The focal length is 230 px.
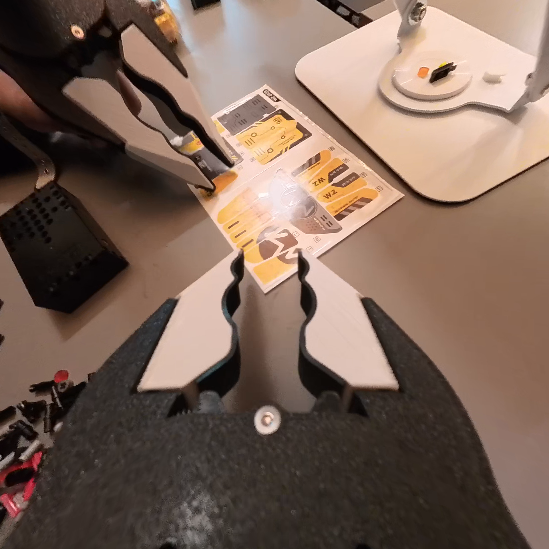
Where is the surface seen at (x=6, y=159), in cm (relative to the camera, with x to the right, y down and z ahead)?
(-28.4, -12.1, 24.4)

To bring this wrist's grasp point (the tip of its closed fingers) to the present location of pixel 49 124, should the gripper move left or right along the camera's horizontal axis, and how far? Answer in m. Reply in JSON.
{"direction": "left", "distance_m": 0.186}

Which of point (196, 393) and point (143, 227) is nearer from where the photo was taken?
point (196, 393)

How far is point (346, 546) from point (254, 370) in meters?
0.11

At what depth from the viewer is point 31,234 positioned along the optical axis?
0.18 meters

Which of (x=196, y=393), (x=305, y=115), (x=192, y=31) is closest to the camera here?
(x=196, y=393)

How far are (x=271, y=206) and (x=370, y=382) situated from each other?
153 millimetres

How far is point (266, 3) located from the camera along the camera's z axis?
0.998ft

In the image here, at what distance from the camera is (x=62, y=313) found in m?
0.18

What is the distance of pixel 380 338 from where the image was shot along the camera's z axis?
0.253 feet

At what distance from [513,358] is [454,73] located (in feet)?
0.75

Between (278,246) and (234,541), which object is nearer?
(234,541)

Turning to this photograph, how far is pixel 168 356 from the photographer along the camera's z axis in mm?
71

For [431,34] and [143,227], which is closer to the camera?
[143,227]

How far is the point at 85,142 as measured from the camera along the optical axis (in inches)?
9.84

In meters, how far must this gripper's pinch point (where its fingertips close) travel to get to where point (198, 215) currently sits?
0.09

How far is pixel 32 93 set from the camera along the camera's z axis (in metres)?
0.13

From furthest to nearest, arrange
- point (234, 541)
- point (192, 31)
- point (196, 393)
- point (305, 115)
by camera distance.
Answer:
point (192, 31) → point (305, 115) → point (196, 393) → point (234, 541)

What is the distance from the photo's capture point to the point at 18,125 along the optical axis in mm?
215

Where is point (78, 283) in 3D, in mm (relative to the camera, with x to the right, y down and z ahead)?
(-141, 6, 166)

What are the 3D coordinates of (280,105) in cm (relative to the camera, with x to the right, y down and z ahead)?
(0.6, -16.9, 23.0)

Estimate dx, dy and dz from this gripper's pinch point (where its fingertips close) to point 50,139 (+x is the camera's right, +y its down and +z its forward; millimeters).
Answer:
(-253, -138, 107)

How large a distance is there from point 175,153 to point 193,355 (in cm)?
15.8

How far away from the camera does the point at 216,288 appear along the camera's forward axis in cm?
10.0

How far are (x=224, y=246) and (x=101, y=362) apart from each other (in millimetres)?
117

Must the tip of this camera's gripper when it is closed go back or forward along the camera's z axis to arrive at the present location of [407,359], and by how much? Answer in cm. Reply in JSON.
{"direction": "back", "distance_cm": 8.2}

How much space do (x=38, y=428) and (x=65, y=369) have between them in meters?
0.04
